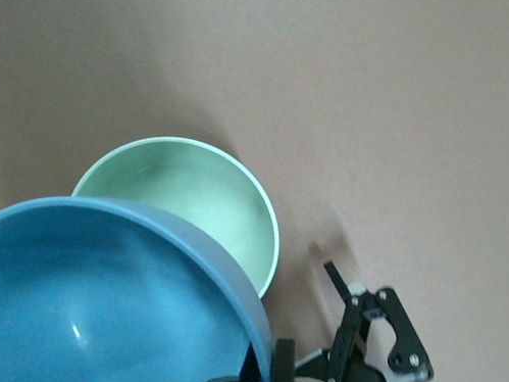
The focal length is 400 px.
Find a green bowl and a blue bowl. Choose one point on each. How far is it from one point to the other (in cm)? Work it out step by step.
Green bowl: pixel (186, 177), depth ≈ 28.5 cm
Blue bowl: pixel (104, 301), depth ≈ 17.8 cm
Gap in the image plane ≈ 7.0 cm
Depth gap = 28.5 - 17.8 = 10.7 cm
Total distance = sqrt(gap in the image plane^2 + depth gap^2) = sqrt(7.0^2 + 10.7^2) = 12.8 cm
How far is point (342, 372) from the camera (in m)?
0.227
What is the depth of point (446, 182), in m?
0.318
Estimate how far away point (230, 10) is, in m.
0.271
